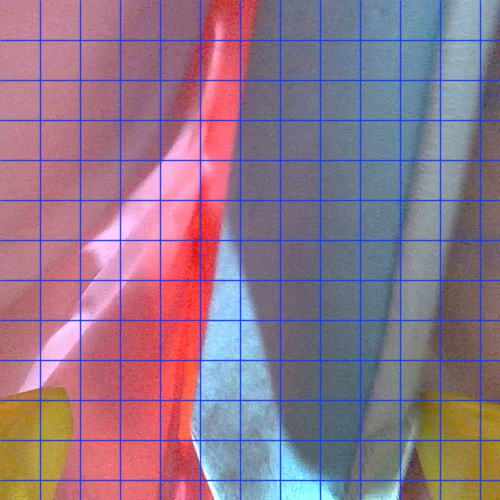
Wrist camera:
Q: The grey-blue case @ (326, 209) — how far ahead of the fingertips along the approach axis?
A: 1.8 cm.
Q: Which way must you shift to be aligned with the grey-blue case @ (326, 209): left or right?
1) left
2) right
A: 2
